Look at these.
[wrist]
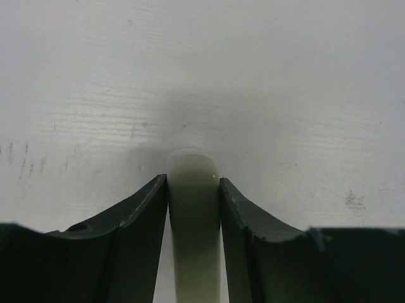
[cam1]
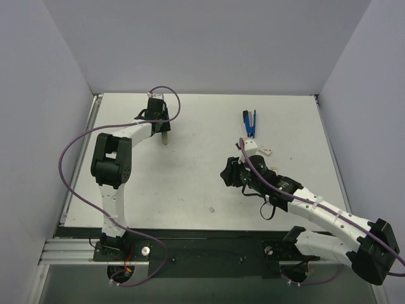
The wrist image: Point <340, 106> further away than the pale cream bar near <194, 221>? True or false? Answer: True.
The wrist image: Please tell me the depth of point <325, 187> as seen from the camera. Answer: 0.192 metres.
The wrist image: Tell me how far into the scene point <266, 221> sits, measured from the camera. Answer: 0.082 metres.
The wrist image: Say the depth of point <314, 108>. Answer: 0.184 metres.
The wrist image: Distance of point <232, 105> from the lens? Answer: 0.177 metres.
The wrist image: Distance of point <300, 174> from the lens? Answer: 0.189 metres.
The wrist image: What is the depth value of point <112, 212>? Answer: 0.090 metres.
